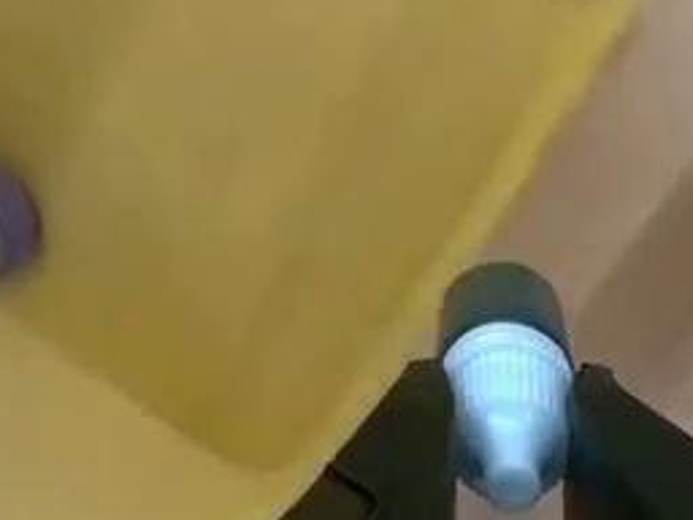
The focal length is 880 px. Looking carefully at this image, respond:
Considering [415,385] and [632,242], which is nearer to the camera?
[415,385]

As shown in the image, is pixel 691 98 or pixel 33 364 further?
pixel 33 364

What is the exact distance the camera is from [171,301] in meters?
0.268

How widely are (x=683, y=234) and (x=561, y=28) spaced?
66 millimetres

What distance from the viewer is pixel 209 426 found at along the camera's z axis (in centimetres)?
26.6

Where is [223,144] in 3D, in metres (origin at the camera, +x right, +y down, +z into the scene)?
(-0.035, -0.033, 0.261)

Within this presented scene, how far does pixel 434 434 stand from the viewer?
8.3cm

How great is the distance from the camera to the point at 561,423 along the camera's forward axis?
10.0 cm

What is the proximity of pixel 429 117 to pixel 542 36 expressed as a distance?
3.7 cm

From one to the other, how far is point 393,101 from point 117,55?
0.275 feet

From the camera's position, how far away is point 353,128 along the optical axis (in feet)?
0.809

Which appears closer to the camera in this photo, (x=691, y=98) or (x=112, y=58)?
(x=691, y=98)

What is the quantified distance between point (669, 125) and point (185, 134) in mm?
139

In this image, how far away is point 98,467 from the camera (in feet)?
0.789

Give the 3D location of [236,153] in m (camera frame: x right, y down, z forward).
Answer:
(-0.031, -0.031, 0.260)

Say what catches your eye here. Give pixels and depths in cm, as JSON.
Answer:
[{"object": "flat translucent yellow plastic tray", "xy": [258, 123], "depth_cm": 25.8}, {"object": "small white-capped food coloring bottle", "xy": [504, 388], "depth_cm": 10.2}]

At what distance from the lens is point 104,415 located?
26.5cm

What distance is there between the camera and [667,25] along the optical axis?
0.228 meters
